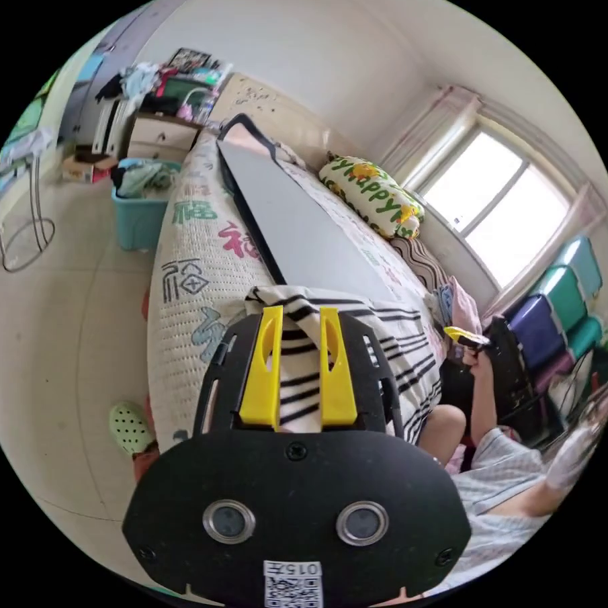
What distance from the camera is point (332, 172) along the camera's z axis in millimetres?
1505

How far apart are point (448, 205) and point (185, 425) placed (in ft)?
8.22

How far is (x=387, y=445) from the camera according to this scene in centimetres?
4.6

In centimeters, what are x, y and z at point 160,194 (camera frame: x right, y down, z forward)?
(-61.9, -47.4, 59.1)

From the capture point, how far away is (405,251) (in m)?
1.46

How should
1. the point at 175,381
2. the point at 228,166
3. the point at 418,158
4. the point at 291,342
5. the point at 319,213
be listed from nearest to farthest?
the point at 175,381
the point at 291,342
the point at 228,166
the point at 319,213
the point at 418,158

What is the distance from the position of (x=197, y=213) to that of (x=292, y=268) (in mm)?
220

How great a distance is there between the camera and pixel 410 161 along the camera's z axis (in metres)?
1.52

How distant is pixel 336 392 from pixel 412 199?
1.89 m

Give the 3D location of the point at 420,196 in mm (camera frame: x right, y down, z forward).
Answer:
(1352, -1240, 1734)

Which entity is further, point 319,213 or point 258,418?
point 319,213

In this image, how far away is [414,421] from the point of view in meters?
0.27

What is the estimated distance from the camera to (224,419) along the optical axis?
0.06 m

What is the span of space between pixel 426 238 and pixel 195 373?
2111 millimetres

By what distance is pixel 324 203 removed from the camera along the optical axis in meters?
0.98

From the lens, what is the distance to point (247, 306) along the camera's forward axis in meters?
0.23

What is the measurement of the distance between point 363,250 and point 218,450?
2.702 ft

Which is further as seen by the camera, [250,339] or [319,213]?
[319,213]

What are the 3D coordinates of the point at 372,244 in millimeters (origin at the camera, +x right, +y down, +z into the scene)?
(372, -319, 955)

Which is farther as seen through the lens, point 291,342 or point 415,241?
point 415,241

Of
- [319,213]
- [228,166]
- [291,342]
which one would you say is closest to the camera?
[291,342]

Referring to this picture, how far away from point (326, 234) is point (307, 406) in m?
0.50

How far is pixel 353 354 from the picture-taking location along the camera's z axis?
8.6cm
